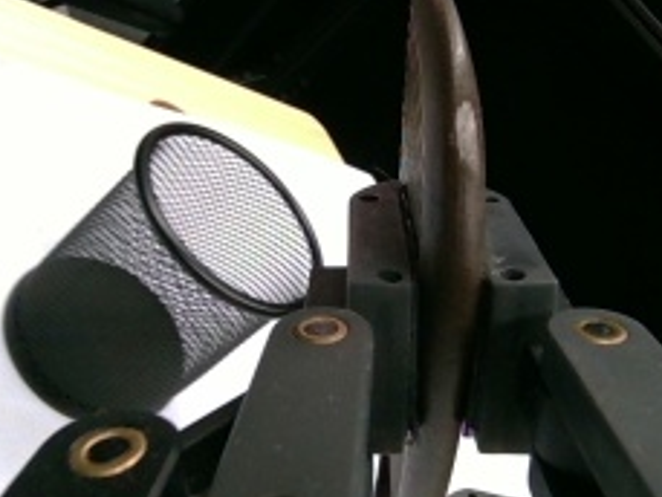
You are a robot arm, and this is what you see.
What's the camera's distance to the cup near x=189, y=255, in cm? 21.2
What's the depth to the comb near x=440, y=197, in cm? 8.2
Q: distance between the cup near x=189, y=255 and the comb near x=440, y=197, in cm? 14.4
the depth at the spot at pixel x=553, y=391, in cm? 7.3
